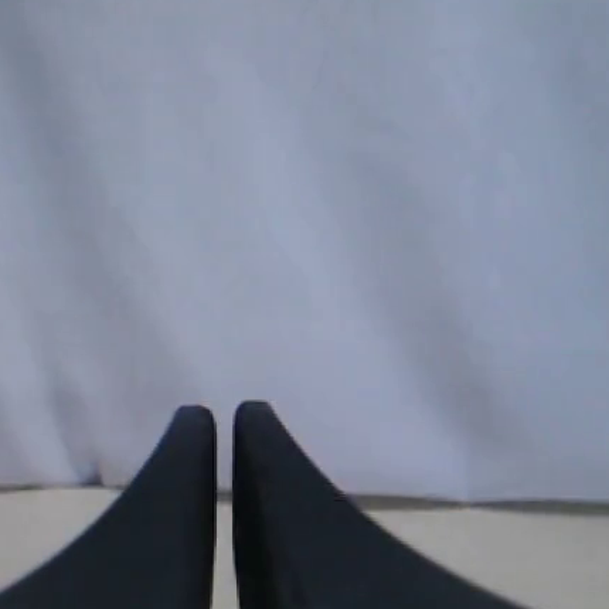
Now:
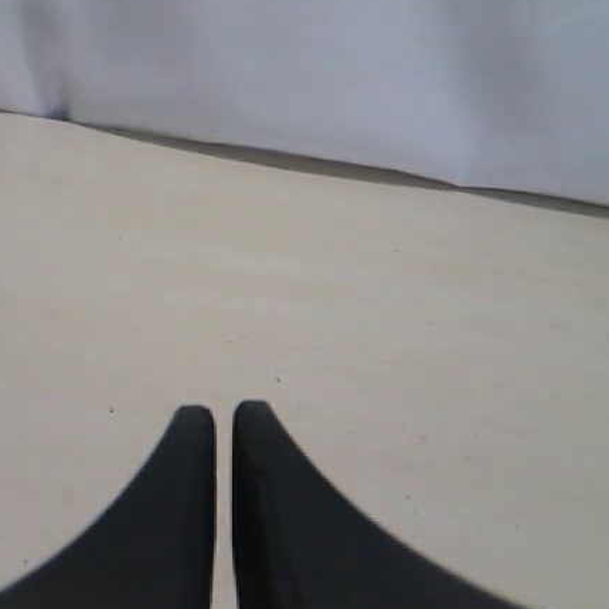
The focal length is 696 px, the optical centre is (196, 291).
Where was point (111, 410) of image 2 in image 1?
out of view
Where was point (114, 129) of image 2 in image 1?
hidden
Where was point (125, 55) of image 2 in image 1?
[142, 429]
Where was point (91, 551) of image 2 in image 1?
on the gripper
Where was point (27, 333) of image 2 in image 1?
out of view
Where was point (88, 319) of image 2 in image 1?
out of view
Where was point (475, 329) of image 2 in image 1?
out of view
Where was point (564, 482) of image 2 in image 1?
out of view
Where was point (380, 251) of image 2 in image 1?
hidden
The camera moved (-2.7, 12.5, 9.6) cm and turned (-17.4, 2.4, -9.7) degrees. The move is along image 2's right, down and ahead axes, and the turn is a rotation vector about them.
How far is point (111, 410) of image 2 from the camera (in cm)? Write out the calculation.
In image 1: out of view, so can't triangulate
Estimated depth ≈ 38.6 cm
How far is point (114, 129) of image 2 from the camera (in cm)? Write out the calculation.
In image 1: hidden, so can't triangulate
Estimated depth ≈ 71.9 cm
